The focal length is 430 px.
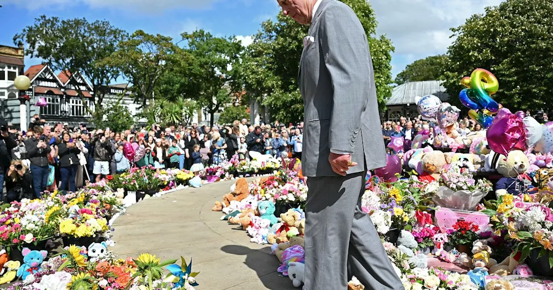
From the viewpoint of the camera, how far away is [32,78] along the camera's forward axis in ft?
170

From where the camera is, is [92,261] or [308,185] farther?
[92,261]

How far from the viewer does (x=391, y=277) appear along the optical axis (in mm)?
2543

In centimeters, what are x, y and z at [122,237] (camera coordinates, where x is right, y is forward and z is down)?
(-172, 480, 103)

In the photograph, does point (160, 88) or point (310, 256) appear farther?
point (160, 88)

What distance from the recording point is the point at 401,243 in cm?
404

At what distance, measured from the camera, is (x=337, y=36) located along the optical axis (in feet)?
7.72

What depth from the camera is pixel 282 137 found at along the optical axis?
15.1 m

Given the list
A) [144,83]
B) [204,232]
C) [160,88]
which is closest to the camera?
[204,232]

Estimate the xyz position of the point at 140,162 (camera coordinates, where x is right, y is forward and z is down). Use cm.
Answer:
(-358, 1131, 46)

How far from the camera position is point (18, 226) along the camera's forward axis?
13.1 feet

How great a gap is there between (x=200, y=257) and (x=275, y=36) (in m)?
28.8

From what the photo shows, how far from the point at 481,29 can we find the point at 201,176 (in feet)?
74.9

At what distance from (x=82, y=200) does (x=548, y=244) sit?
5.25 m

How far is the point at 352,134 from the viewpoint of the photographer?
2.29m

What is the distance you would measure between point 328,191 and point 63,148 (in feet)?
27.1

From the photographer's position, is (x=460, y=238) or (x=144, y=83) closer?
(x=460, y=238)

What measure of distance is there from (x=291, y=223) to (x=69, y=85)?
6154 cm

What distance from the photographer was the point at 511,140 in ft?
16.3

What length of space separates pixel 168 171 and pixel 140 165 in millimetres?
1967

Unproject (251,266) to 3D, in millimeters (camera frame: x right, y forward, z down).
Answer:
(-213, 3689, 1044)

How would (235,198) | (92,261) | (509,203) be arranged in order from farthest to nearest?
(235,198), (509,203), (92,261)

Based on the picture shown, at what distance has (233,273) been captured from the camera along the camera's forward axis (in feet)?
11.5
